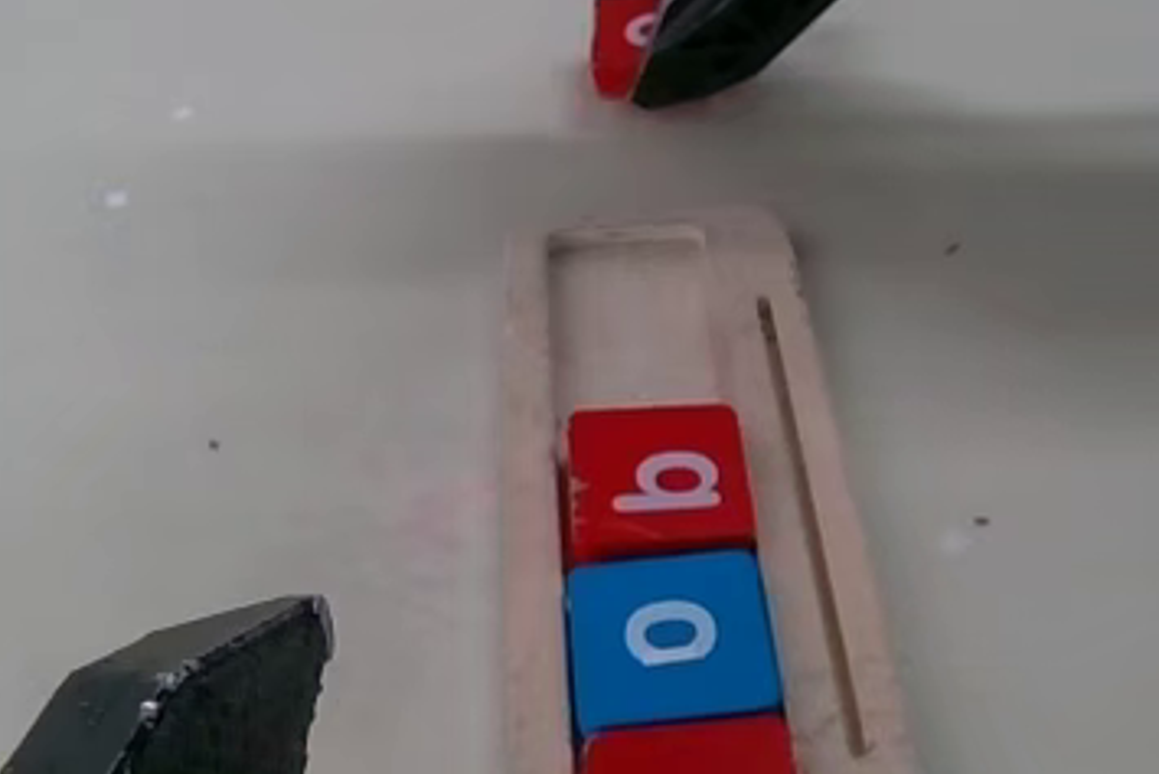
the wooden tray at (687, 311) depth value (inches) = 10.0
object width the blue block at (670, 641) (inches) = 1.2
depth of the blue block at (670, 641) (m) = 0.198
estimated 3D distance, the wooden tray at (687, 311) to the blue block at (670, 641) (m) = 0.083
